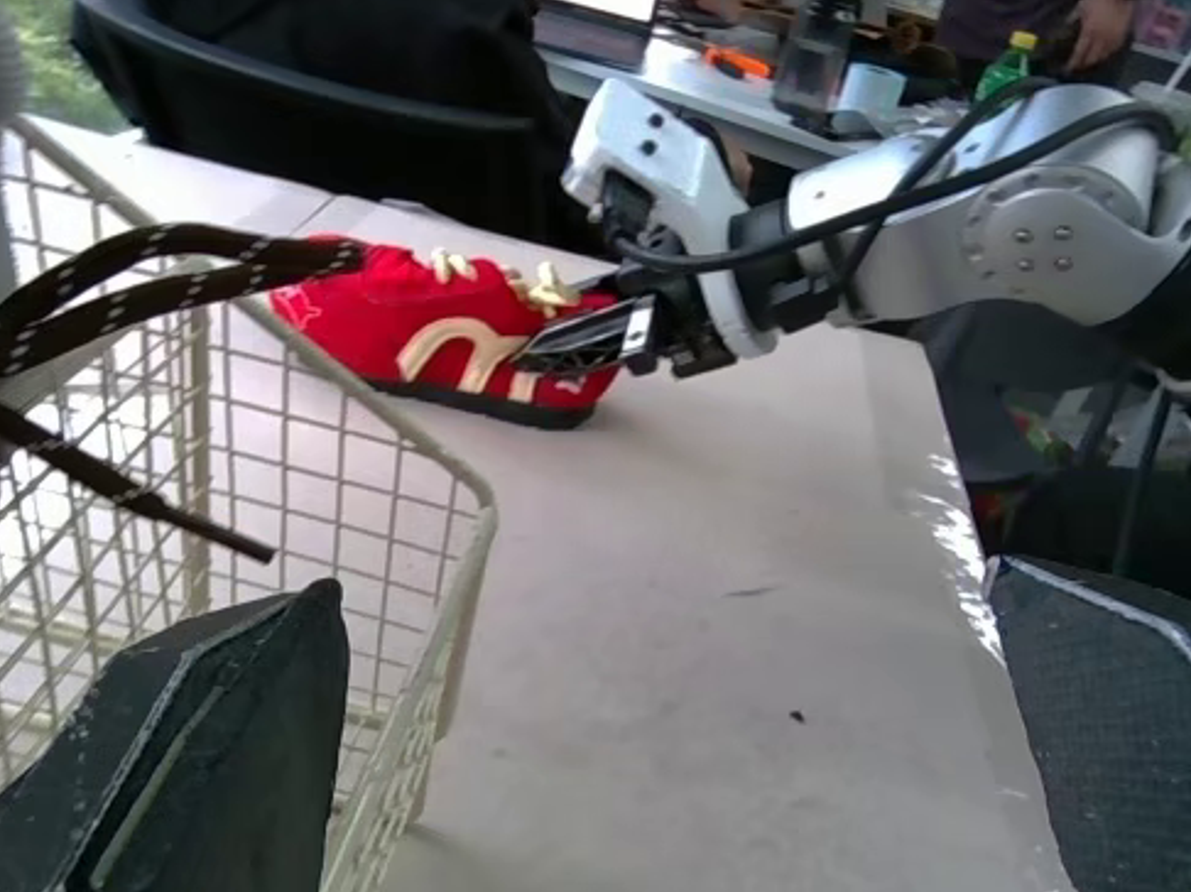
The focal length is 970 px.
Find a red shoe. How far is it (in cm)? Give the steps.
Location: (430, 329)
Edge pixels: (428, 400), (459, 259)
Span in the image = √((459 - 428)² + (400 - 259)²) = 144 px
Physical span ≈ 6.5 cm
Distance = focal length · physical span / span in the image = 970 · 6.5 / 144 = 43.8 cm
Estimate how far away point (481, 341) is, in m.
0.437
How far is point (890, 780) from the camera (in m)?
0.321
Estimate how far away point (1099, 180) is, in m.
0.301
